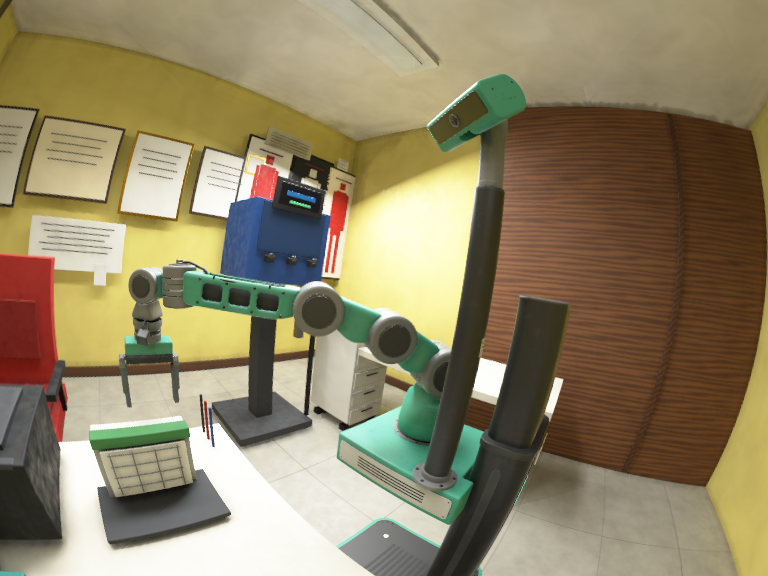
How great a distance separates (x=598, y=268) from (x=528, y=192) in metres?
0.856

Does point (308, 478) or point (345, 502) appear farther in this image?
point (308, 478)

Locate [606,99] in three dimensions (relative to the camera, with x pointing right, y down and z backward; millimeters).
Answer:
(1894, -1605, -1635)

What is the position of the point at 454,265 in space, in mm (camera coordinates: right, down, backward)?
(699, -223, -2863)

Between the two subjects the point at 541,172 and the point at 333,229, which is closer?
the point at 541,172

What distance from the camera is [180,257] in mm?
2335

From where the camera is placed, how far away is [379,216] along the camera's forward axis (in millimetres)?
3494

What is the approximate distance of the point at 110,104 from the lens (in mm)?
1417

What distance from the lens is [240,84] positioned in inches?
92.26

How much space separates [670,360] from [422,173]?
302.9cm

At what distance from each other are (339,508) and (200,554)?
1.209 metres

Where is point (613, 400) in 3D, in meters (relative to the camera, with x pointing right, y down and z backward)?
(1.762, 0.864, -1.668)

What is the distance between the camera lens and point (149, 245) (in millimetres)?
2069

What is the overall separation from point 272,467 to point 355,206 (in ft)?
10.343

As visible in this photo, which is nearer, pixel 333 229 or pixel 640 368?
pixel 640 368

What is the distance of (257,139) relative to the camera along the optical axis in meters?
2.610

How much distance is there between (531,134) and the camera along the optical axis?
214.7 cm

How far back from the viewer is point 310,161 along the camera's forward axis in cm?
318.6

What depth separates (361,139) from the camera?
3.741 metres

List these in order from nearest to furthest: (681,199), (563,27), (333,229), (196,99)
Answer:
(563,27), (681,199), (196,99), (333,229)

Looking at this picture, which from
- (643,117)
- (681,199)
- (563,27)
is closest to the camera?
(563,27)

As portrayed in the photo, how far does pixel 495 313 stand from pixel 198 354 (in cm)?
291.1

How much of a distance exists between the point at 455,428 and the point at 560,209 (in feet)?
7.251
